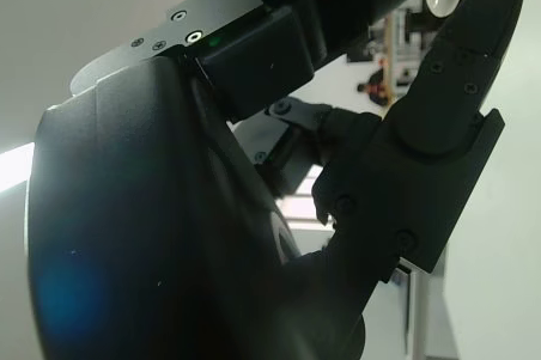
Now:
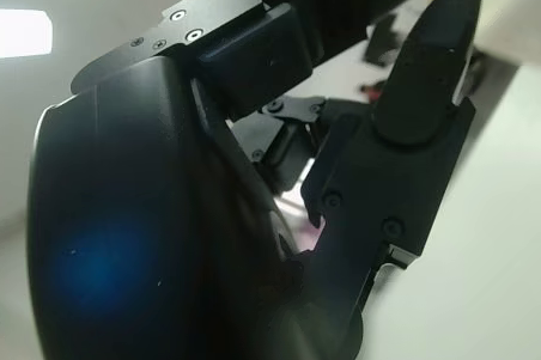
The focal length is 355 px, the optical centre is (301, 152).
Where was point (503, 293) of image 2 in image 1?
[530, 226]
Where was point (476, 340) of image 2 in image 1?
[526, 284]
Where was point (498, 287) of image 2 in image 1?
[524, 222]
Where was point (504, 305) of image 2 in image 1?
[535, 238]
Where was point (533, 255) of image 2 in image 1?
[539, 176]
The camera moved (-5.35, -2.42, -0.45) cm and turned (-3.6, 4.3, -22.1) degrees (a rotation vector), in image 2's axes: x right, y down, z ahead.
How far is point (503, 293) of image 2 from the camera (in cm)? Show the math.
Same point in image 1: (530, 226)
Lens distortion: small
Corrected for the turn = (530, 226) rotated by (3.6, -4.3, 22.1) degrees = (454, 272)
Parallax in x = 454 − 503 = -49 px
Pixels from centre = 454 − 301 = 153 px
Depth = (focal length × move right − pixels from centre × move ahead) ÷ parallax = (355 × (-5.35) − 153 × (-0.45)) ÷ (-49) = (-1899.25 − (-68.85)) ÷ (-49) = -1830.4 ÷ (-49) = 37.4 cm
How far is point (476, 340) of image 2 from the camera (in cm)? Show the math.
Same point in image 1: (526, 284)
Lens distortion: small
Corrected for the turn = (526, 284) rotated by (3.6, -4.3, 22.1) degrees = (429, 320)
Parallax in x = 429 − 476 = -47 px
Pixels from centre = 429 − 301 = 128 px
Depth = (focal length × move right − pixels from centre × move ahead) ÷ parallax = (355 × (-5.35) − 128 × (-0.45)) ÷ (-47) = (-1899.25 − (-57.6)) ÷ (-47) = -1841.65 ÷ (-47) = 39.2 cm
